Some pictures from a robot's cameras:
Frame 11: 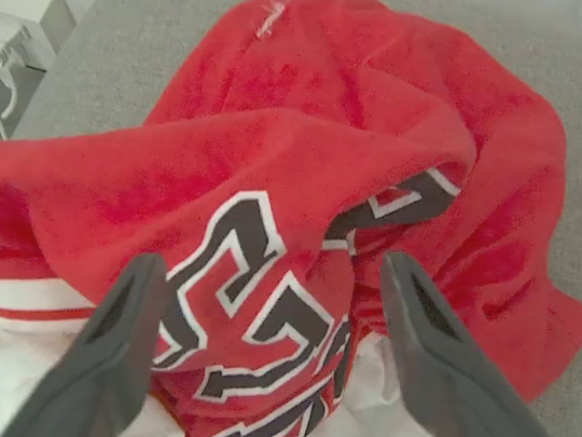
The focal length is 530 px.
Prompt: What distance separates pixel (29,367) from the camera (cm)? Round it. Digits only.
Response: 16

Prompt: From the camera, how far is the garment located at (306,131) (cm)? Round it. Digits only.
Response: 15

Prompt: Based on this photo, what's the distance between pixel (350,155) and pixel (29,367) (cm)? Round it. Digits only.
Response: 11

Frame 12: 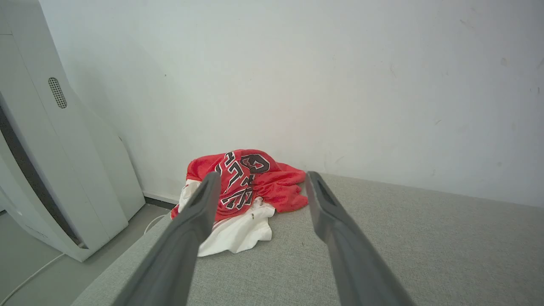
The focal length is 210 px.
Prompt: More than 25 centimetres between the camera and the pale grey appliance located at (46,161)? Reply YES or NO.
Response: YES

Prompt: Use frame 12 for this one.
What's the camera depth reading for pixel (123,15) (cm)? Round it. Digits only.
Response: 61

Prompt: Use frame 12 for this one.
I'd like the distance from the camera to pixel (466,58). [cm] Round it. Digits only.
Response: 40

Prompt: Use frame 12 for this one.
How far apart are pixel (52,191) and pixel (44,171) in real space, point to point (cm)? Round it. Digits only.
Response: 7

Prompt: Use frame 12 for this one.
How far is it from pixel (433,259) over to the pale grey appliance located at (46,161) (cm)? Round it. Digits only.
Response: 86

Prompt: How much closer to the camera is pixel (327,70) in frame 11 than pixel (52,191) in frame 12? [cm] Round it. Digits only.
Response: 32

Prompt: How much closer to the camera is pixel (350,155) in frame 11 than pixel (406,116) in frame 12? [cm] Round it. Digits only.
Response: 34

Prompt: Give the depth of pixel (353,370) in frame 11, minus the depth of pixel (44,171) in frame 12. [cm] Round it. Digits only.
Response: -32

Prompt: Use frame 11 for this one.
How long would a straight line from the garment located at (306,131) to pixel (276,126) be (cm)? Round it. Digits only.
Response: 1

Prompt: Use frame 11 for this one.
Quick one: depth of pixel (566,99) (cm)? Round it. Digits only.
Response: 29

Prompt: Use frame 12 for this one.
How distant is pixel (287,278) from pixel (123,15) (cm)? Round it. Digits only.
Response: 81

